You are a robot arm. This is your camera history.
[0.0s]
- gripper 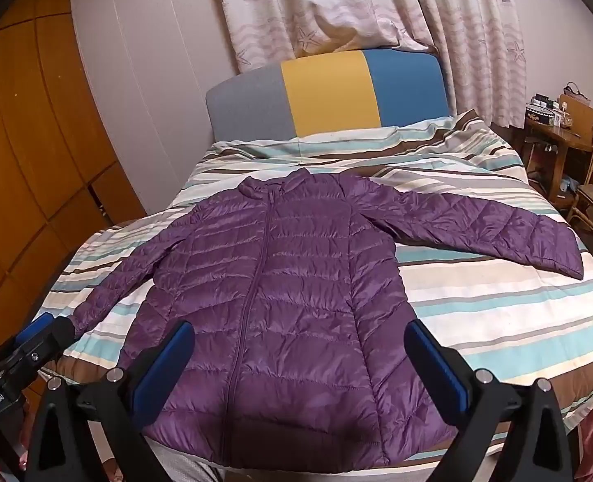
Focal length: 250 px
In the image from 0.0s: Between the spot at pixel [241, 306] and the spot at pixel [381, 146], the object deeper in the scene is the spot at pixel [381, 146].
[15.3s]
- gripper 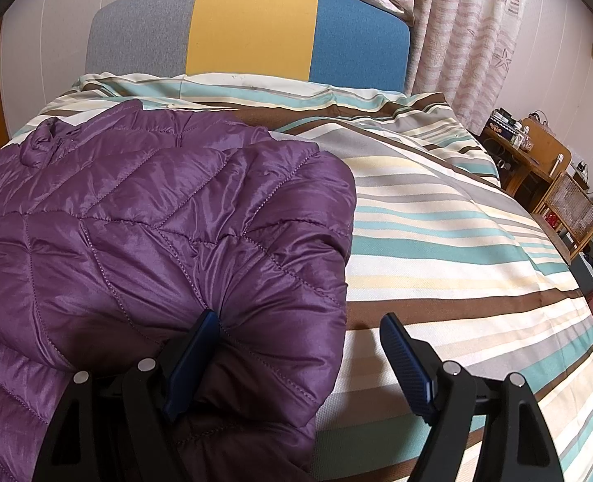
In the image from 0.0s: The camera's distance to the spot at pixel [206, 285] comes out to 38.4 centimeters.
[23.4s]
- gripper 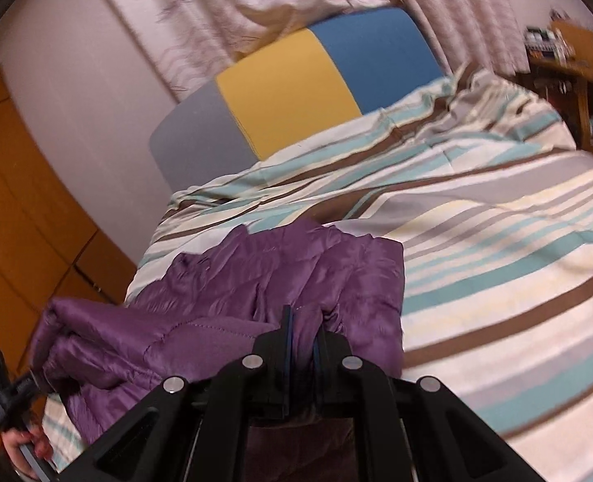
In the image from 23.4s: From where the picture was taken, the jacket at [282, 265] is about 29.2 centimeters away.
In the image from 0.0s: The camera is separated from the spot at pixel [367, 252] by 38.8 centimeters.
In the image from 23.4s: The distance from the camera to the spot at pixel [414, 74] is 67.5 centimeters.
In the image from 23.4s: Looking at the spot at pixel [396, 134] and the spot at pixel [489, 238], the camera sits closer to the spot at pixel [489, 238].
